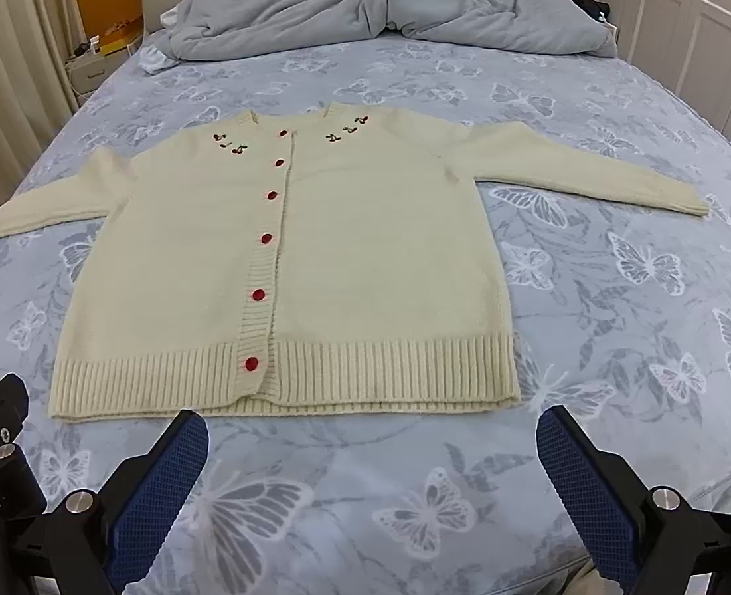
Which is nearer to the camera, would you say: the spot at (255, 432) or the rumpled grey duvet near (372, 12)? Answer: the spot at (255, 432)
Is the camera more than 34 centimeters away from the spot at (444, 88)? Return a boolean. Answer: true
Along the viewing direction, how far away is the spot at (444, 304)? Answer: around 40.2 centimeters
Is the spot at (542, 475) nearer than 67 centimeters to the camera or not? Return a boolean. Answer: true
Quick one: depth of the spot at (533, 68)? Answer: around 88.2 centimeters
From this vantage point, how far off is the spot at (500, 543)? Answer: around 26.1 centimeters
